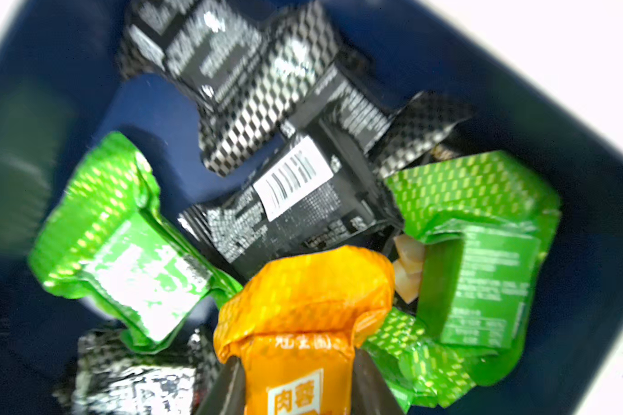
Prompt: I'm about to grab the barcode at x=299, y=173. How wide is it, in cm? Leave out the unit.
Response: 1.4

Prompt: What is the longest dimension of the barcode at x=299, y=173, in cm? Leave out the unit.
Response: 2.6

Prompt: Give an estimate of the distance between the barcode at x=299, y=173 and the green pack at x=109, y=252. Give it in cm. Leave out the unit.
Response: 8.1

